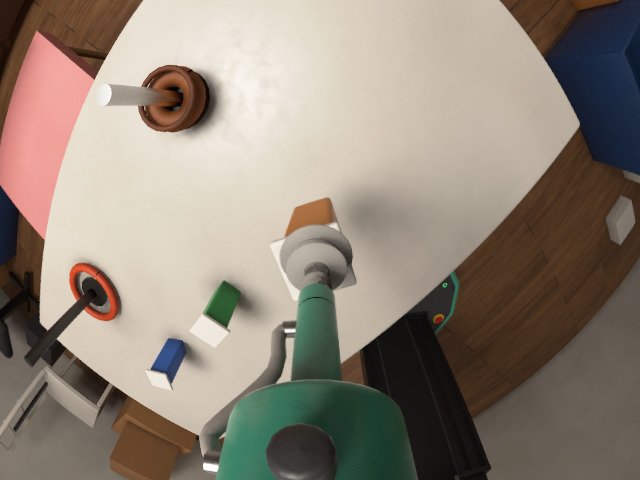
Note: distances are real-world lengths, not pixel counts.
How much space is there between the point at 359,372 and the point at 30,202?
1.75 meters

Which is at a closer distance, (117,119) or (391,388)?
(117,119)

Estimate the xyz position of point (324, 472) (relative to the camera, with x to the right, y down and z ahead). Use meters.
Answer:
(0.001, 0.036, 0.033)

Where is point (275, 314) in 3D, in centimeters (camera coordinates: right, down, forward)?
(-7.3, 12.2, 44.8)

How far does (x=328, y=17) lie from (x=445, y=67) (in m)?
0.16

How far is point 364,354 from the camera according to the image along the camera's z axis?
2.875 feet

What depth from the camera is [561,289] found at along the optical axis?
131.8 centimetres

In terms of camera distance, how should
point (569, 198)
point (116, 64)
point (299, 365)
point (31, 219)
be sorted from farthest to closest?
point (569, 198), point (31, 219), point (116, 64), point (299, 365)

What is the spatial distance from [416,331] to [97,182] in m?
1.02

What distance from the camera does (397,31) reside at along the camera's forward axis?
10.99 inches

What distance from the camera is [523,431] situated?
55.22 inches

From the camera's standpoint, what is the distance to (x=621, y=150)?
28.12 inches

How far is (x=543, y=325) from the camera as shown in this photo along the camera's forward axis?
1.43m

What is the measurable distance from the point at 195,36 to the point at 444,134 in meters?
0.36

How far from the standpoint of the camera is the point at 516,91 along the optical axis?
0.30m

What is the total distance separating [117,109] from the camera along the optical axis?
310 millimetres

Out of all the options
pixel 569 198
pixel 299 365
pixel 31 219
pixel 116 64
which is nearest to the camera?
pixel 299 365

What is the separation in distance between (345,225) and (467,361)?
1.66m

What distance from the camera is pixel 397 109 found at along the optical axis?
1.057 feet

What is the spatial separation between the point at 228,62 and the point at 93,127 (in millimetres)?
246

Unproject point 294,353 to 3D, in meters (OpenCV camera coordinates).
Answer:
(-0.009, 0.041, 0.096)

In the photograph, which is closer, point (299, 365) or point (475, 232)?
point (299, 365)
